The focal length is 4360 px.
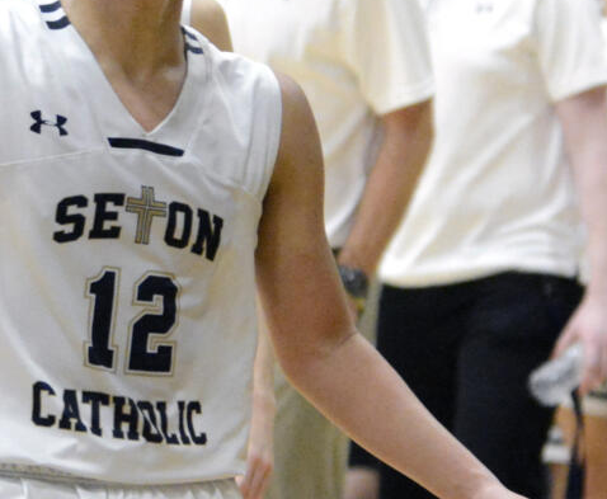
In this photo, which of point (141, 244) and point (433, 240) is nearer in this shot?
point (141, 244)

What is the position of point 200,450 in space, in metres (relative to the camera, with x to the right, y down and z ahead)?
(-0.14, 0.27, 5.86)

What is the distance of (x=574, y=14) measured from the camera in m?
10.7

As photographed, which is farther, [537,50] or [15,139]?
[537,50]

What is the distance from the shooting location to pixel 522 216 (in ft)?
34.9

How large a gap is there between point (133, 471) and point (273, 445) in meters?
3.37

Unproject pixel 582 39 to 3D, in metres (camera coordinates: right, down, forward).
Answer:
(0.68, -0.51, 10.60)

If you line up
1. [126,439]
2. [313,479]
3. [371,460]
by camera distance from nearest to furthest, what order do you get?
[126,439], [313,479], [371,460]

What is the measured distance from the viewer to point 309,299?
619cm

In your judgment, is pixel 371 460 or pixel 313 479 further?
pixel 371 460

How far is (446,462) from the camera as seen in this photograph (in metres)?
5.90

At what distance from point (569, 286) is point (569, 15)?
66 cm

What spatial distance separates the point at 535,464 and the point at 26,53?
15.1 ft

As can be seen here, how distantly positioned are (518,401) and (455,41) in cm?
117

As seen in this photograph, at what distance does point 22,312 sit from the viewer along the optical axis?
572cm

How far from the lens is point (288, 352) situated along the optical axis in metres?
6.26

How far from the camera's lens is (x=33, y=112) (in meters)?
5.74

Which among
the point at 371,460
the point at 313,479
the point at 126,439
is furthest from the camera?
the point at 371,460

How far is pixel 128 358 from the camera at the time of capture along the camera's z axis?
5.76m

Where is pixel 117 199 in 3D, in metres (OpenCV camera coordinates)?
(-0.25, -0.07, 5.75)

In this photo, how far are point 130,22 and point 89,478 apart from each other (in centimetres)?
70

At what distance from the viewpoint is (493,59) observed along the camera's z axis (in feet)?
35.5

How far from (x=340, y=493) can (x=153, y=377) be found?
391 centimetres
